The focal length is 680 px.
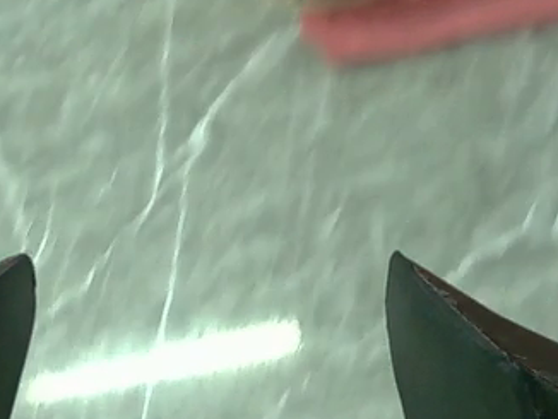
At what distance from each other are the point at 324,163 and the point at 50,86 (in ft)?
0.695

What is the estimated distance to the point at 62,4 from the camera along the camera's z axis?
0.486 metres

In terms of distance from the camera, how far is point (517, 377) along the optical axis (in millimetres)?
85

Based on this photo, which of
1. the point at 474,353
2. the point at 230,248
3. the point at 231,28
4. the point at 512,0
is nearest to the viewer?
the point at 474,353

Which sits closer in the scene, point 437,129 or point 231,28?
point 437,129

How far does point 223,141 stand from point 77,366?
0.553 feet

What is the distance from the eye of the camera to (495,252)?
1.201 feet

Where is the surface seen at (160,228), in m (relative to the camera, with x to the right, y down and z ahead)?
(-0.075, 0.012, 0.422)

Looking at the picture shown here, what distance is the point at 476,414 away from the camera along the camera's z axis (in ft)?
0.314

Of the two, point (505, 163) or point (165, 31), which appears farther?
point (165, 31)

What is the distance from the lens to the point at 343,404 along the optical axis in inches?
14.53

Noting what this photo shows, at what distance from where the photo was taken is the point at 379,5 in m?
0.378

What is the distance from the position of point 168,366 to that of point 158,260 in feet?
0.213

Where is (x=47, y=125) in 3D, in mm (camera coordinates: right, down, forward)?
(-164, -59, 464)

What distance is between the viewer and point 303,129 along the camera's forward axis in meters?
0.411

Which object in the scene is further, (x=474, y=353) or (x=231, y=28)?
(x=231, y=28)

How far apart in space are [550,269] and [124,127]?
0.274 m

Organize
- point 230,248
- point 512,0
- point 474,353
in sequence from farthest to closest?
1. point 230,248
2. point 512,0
3. point 474,353

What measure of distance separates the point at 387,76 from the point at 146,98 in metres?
0.160

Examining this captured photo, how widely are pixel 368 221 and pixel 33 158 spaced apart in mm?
239

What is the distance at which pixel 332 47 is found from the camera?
1.275 ft

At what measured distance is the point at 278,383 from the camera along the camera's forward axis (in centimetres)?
38.1

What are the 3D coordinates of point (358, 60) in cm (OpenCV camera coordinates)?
(4.8, -9.1, 41.2)
